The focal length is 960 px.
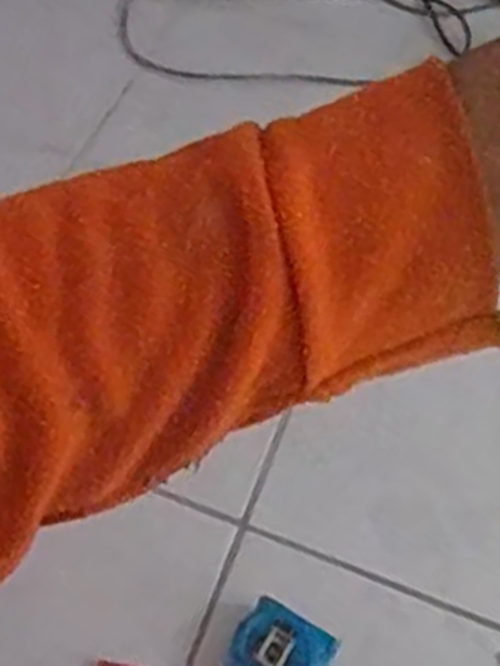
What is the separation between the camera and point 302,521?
769 millimetres

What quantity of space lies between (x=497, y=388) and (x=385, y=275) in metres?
0.605

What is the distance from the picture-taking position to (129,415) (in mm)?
267

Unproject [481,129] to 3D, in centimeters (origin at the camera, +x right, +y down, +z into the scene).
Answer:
(5.9, -5.2, 24.1)

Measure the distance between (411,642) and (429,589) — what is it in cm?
4.3

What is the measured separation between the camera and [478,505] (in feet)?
2.563

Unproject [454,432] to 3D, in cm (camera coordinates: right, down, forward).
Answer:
(16.3, 7.5, 80.8)

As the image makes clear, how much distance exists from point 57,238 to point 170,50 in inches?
36.26

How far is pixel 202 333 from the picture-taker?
0.842 ft

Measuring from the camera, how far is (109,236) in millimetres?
258

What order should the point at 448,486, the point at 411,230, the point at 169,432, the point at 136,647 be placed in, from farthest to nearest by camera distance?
1. the point at 448,486
2. the point at 136,647
3. the point at 169,432
4. the point at 411,230

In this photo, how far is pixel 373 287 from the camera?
253 millimetres

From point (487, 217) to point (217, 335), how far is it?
77mm

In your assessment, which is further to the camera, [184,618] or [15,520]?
[184,618]

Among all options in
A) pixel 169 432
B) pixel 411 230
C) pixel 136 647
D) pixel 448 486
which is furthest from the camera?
pixel 448 486

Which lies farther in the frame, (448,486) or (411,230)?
(448,486)

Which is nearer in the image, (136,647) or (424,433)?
(136,647)

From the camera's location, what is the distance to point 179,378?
26.4 cm

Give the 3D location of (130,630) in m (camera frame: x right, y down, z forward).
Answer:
(-0.084, 0.202, 0.712)

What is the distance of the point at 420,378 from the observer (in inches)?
32.68

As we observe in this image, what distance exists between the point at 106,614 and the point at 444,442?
0.291 m

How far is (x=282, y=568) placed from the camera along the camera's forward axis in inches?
29.41
